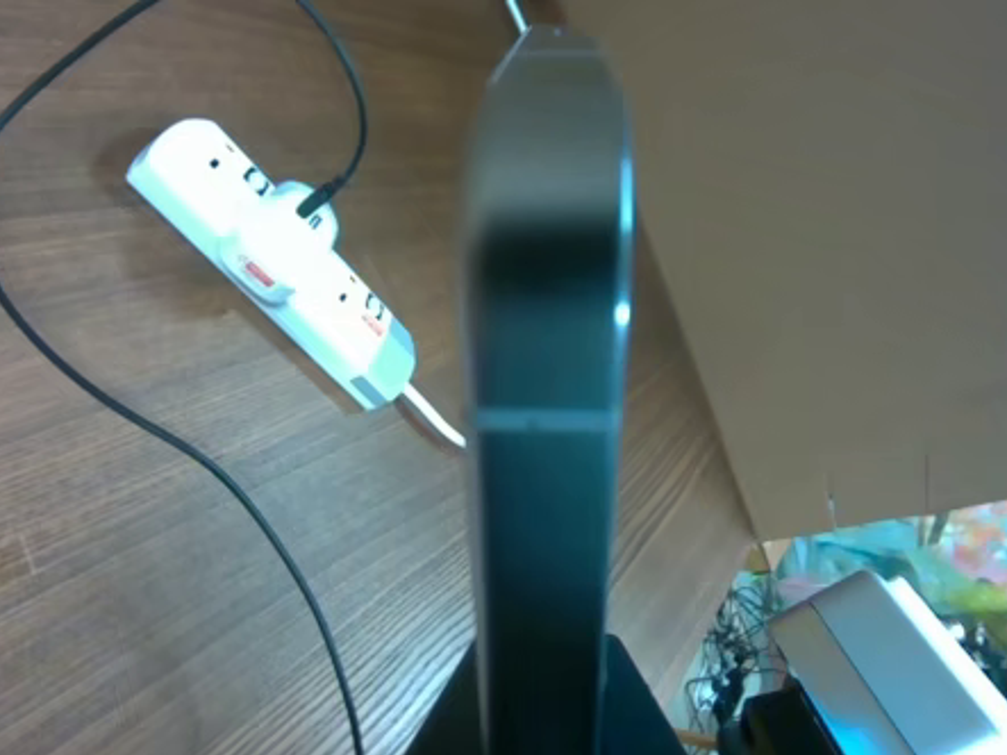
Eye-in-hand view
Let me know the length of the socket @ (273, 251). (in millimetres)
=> Roughly 204 mm.
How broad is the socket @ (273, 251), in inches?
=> Roughly 2.8 in.
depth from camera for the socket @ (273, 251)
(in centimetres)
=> Roughly 41.1 cm.
